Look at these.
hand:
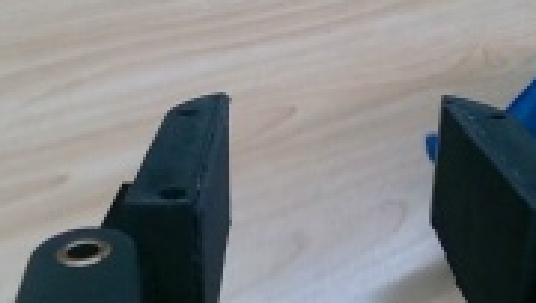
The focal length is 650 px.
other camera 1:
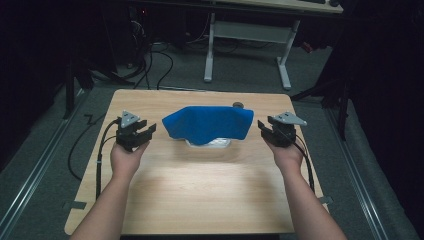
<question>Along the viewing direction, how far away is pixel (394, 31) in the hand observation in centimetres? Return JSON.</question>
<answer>{"answer_cm": 32.1}</answer>
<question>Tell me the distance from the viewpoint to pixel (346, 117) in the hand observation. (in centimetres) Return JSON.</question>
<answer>{"answer_cm": 28.1}</answer>
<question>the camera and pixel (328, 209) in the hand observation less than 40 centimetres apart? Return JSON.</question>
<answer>{"answer": true}</answer>
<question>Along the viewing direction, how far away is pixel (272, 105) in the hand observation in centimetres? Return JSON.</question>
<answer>{"answer_cm": 28.3}</answer>
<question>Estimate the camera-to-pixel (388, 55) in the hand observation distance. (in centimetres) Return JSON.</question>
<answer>{"answer_cm": 30.8}</answer>
